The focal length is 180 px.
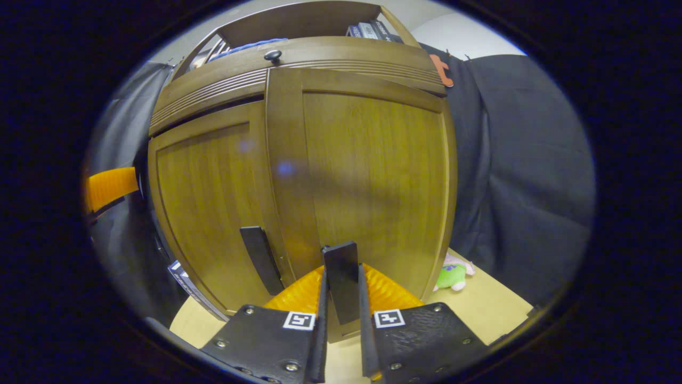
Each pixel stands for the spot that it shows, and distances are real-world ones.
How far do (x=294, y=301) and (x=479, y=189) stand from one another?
1.033 m

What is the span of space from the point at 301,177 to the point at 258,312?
0.407 feet

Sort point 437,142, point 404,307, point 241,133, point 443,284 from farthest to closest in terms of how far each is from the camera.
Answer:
point 443,284 > point 437,142 > point 241,133 > point 404,307

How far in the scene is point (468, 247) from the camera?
814mm

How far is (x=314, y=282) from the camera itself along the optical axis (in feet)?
0.367

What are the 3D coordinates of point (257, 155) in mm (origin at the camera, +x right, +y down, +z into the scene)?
(-105, -58, 189)

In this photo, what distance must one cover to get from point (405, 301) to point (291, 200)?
0.126 metres

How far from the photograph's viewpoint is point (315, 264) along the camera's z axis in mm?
168

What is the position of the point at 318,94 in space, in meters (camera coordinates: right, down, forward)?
(-0.023, -0.113, 0.137)

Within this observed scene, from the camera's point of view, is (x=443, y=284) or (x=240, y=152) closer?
(x=240, y=152)

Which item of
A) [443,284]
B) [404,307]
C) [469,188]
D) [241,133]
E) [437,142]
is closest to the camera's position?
[404,307]

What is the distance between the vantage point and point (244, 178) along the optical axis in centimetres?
19.7

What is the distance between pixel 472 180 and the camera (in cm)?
70.2

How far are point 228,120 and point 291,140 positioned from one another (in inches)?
5.10

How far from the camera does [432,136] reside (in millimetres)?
213

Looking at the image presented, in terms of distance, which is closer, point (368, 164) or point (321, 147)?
point (321, 147)

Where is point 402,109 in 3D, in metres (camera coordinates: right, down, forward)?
(0.077, -0.125, 0.181)

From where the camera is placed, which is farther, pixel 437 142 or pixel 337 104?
pixel 437 142

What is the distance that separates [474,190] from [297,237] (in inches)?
37.47

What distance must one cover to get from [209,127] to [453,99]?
0.990 m

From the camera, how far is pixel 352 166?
0.173 meters

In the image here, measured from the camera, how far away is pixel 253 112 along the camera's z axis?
0.175m

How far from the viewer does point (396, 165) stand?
196 mm
